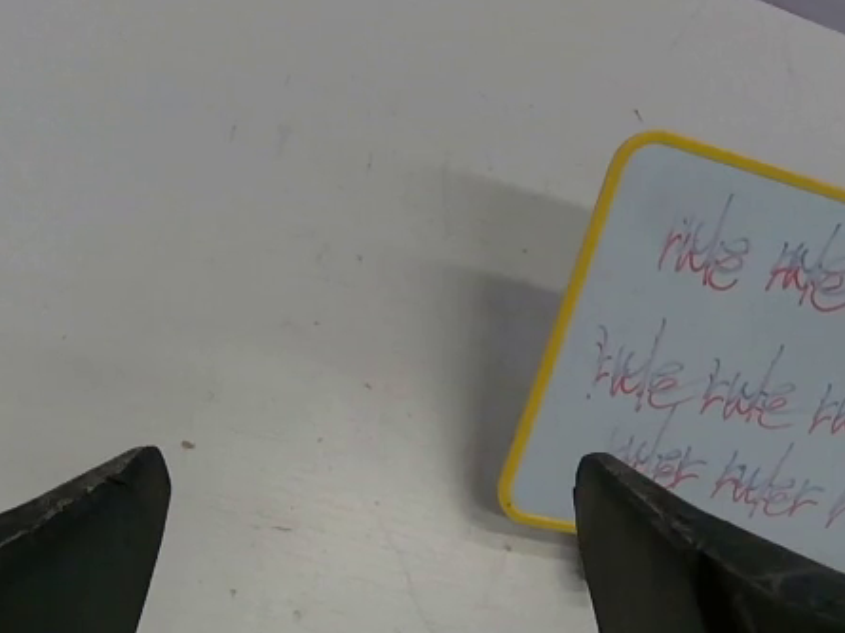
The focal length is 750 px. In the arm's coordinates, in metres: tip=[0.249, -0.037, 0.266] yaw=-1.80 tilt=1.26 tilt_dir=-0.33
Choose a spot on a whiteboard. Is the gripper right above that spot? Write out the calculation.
Whiteboard: at (781, 343)
Going straight down, the gripper lands at: (237, 584)
Gap right in the image ≈ 0.259 m
Gap up in the image ≈ 0.120 m
Image right, in the arm's axes = (cos(yaw), sin(yaw)) = (cos(-1.80), sin(-1.80)) = (-0.227, -0.974)
Image up, in the arm's axes = (-sin(yaw), cos(yaw)) = (0.974, -0.227)
Move = gap right × image right + gap up × image up = 0.259 × (-0.227, -0.974) + 0.120 × (0.974, -0.227) = (0.058, -0.280) m
New position = tip + move = (0.249, -0.037) + (0.058, -0.280) = (0.307, -0.317) m
Length of the move = √(0.058² + (-0.280)²) = 0.286 m
Lined up (within 0.02 m)? 0.286 ≥ 0.02, so no
